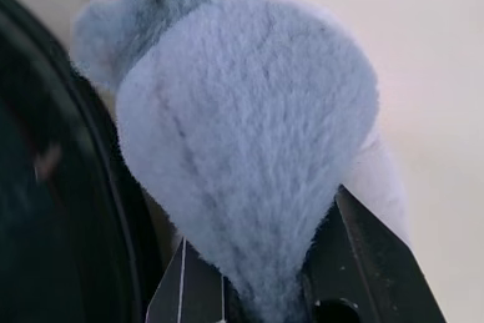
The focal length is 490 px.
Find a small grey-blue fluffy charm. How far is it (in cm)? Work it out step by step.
Location: (250, 130)
Edge pixels: (161, 207), (370, 64)
Span in pixels = sqrt((370 - 161)^2 + (207 - 64)^2) = 253 px
Actual span ≈ 3.6 cm
Distance from the camera = focal length * actual span / span in pixels = 490 * 3.6 / 253 = 7.0 cm
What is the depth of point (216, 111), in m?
0.066
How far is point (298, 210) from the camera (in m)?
0.064
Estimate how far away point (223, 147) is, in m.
0.066
